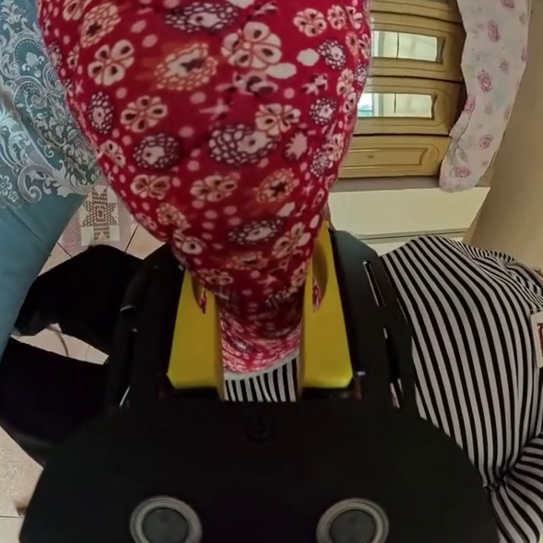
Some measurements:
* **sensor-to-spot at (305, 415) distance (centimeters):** 5.5
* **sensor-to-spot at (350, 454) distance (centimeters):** 4.8
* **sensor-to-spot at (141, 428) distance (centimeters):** 5.0
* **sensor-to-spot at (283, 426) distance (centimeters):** 5.3
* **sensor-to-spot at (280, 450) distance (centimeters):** 4.9
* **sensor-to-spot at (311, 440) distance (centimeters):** 5.1
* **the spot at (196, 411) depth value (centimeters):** 5.5
